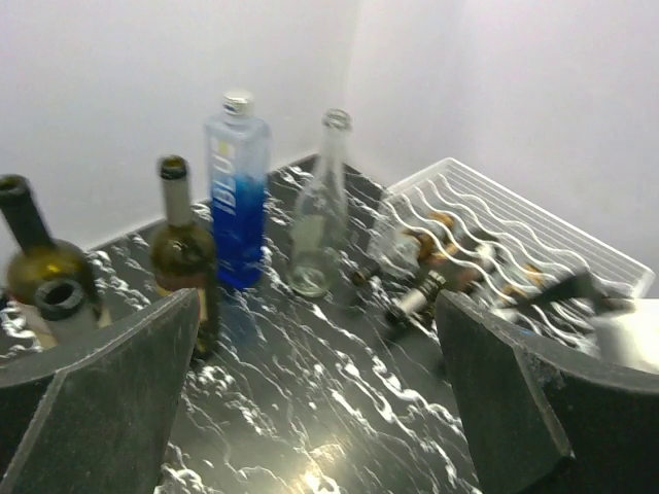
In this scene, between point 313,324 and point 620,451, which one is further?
point 313,324

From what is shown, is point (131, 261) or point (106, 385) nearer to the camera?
point (106, 385)

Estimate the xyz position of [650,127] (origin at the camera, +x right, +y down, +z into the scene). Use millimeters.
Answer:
(484, -182, 587)

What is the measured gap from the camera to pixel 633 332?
9.29 inches

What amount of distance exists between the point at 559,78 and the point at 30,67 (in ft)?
2.482

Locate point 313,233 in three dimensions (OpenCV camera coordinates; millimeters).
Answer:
(-12, -25, 590)

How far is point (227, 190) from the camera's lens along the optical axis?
53.2 centimetres

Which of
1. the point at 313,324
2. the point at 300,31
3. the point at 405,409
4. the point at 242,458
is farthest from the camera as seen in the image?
the point at 300,31

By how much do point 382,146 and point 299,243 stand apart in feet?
1.434

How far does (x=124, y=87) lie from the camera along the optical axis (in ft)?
1.921

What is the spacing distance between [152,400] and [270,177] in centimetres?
82.5

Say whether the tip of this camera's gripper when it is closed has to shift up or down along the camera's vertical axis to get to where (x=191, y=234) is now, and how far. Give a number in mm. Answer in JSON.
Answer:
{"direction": "up", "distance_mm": 36}

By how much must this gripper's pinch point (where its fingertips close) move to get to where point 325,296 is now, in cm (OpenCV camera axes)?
(0.8, 5.9, 52.4)

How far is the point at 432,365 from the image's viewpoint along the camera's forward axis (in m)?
0.603

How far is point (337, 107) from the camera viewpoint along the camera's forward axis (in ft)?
3.190

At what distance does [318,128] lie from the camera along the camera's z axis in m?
0.970

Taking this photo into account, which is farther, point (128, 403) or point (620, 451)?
point (128, 403)

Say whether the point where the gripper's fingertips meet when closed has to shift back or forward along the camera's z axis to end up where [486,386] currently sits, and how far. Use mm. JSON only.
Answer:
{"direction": "back", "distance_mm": 45}

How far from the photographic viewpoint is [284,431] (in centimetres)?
50.2

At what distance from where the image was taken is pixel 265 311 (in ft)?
2.083

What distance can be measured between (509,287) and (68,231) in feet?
2.334

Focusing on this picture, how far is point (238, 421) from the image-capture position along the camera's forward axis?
19.80 inches

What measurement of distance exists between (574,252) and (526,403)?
70.1 centimetres

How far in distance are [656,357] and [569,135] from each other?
547 mm

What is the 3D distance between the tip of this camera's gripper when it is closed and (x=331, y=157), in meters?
0.402

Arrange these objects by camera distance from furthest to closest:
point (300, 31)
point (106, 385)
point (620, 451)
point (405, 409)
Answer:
1. point (300, 31)
2. point (405, 409)
3. point (106, 385)
4. point (620, 451)

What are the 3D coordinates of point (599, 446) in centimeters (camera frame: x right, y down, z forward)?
(4.4, 3.1, 6.3)
